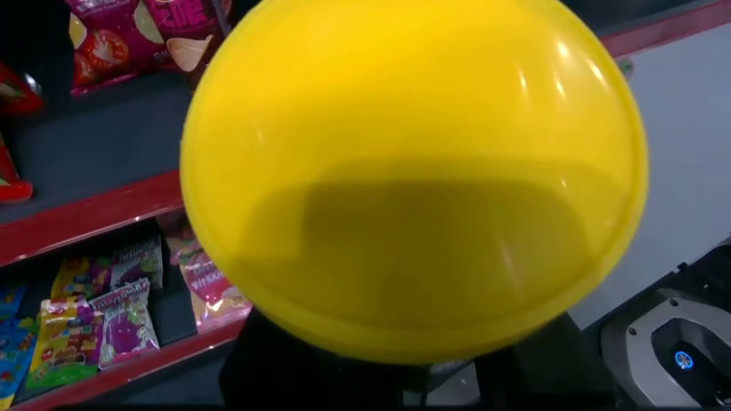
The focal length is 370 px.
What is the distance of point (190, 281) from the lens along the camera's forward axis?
72.2 centimetres

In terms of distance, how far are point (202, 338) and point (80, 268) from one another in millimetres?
318

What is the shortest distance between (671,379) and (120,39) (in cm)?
67.7

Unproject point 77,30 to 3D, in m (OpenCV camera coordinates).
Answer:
(-0.338, -0.209, 0.438)

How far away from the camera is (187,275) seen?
0.72 m

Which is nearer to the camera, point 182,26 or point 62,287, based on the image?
point 182,26

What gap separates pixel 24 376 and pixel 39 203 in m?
0.51

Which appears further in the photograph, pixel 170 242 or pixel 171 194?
pixel 170 242

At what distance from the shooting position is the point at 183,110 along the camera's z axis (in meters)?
0.44

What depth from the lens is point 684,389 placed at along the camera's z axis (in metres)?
0.33

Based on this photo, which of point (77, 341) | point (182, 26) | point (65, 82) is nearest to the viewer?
point (182, 26)

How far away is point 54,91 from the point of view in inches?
18.86

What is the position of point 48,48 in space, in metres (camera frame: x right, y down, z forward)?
(-0.432, -0.218, 0.510)

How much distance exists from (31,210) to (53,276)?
0.53 m

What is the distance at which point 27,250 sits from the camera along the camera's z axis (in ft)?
1.21

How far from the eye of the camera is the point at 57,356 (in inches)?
26.19

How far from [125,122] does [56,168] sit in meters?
0.09

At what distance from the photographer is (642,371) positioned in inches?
13.29

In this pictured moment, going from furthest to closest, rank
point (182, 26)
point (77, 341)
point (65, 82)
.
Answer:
point (77, 341), point (65, 82), point (182, 26)

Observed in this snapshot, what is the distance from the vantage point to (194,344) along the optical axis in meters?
0.69

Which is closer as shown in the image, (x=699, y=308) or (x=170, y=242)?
(x=699, y=308)

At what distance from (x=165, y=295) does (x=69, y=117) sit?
403 millimetres

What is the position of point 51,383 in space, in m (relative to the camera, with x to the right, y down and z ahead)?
(-0.549, 0.308, 0.653)
